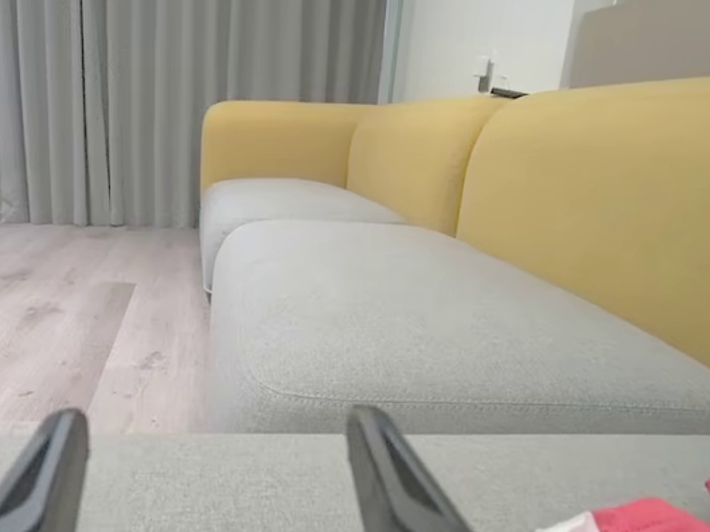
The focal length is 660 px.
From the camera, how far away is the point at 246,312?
88.1 cm

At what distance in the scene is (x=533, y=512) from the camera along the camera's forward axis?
0.367 m

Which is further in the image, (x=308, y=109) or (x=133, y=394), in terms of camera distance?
(x=308, y=109)

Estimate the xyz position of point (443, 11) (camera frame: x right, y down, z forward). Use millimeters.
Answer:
(329, -1004, 2939)

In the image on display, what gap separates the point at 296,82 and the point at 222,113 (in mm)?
918

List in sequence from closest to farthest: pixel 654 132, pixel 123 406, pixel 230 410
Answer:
pixel 230 410
pixel 654 132
pixel 123 406

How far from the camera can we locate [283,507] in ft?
1.135

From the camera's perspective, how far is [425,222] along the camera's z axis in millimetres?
1955

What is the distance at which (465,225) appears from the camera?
172.8cm

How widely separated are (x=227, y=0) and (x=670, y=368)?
3.306 m

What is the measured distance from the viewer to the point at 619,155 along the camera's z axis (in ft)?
3.861

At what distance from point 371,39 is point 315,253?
287.2cm

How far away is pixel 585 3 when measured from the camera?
1.966 metres

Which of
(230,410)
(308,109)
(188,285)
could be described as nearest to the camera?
(230,410)

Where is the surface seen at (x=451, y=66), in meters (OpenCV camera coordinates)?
(0.347, -0.751, 2.795)

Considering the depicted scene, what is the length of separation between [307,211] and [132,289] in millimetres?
764

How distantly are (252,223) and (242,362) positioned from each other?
919mm

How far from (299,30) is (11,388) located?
282.2 cm

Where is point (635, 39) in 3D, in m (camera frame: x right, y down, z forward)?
(0.614, -0.498, 1.719)

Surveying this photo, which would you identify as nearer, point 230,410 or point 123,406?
point 230,410

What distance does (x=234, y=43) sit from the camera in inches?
142.15

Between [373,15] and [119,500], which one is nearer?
[119,500]

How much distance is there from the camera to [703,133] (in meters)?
1.008
